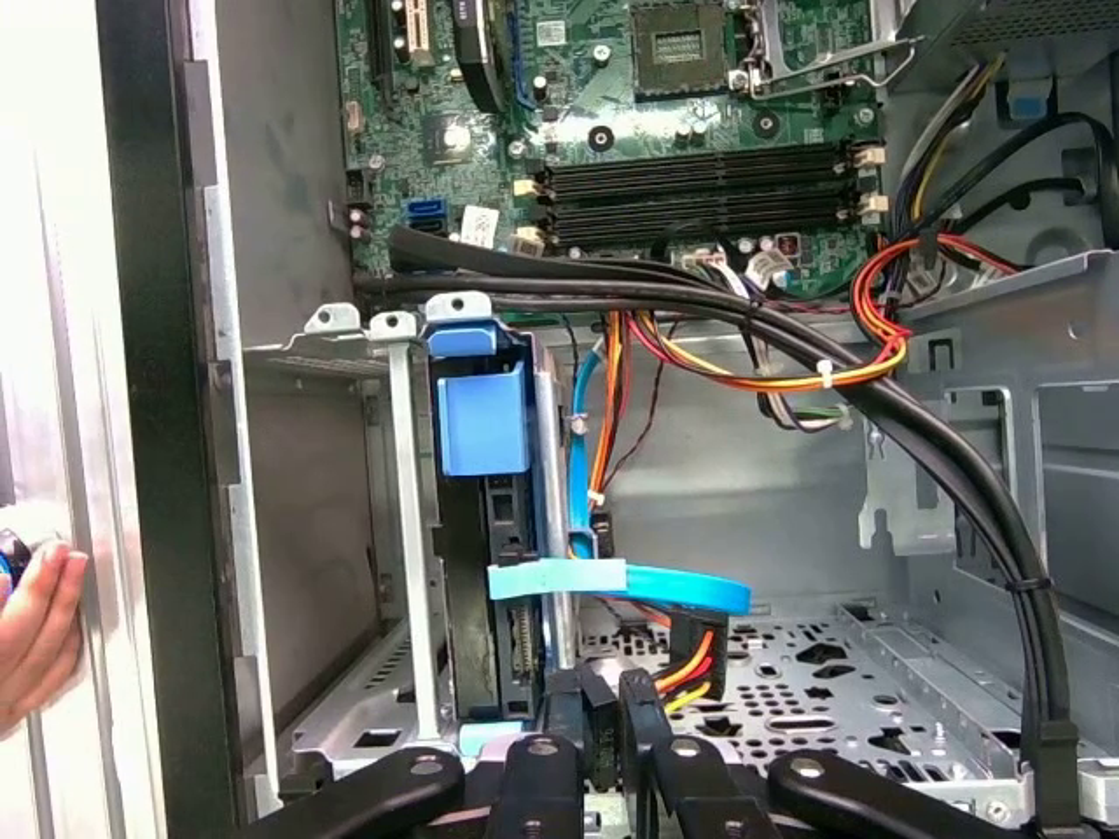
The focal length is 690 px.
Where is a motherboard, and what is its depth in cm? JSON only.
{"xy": [572, 130], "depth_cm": 31.7}
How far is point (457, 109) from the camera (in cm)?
32.1
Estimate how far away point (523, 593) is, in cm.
17.3
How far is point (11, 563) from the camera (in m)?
0.34
